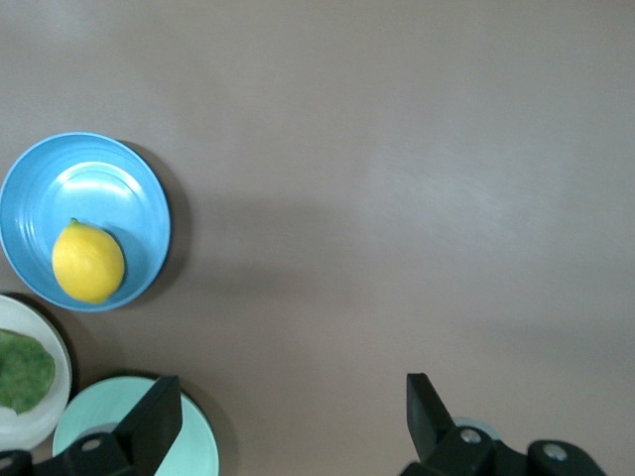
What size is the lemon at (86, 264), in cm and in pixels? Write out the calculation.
Physical span ≈ 7.4 cm
Edge pixels: (74, 297), (101, 230)
Apparent span = sqrt((101 - 74)^2 + (297 - 230)^2) = 72 px
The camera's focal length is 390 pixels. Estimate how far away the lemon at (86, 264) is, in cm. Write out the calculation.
Distance from the camera = focal length * physical span / apparent span = 390 * 7.4 / 72 = 40.1 cm
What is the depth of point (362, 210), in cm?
41.7
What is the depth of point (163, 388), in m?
0.135
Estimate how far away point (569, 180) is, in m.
0.398
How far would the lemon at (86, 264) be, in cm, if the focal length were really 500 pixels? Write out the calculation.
Distance from the camera = focal length * physical span / apparent span = 500 * 7.4 / 72 = 51.4 cm
